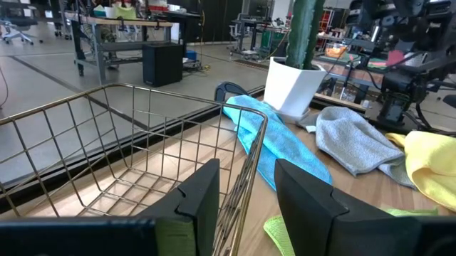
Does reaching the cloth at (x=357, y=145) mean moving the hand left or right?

right

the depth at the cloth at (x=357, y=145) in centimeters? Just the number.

45.7

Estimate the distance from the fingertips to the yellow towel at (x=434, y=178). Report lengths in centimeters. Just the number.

41.9

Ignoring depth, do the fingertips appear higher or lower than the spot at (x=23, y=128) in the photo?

Lower

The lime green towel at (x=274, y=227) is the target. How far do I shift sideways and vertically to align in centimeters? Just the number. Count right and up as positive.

[+4.2, -14.5]

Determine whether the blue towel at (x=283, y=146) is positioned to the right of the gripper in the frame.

Yes

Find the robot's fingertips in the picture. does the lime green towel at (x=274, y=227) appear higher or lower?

Lower

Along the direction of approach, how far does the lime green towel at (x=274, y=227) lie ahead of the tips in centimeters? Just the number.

12.0

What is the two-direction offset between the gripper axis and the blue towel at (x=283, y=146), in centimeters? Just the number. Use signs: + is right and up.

[+9.0, -12.1]

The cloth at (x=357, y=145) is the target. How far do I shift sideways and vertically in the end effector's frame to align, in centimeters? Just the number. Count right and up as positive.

[+24.3, -12.9]

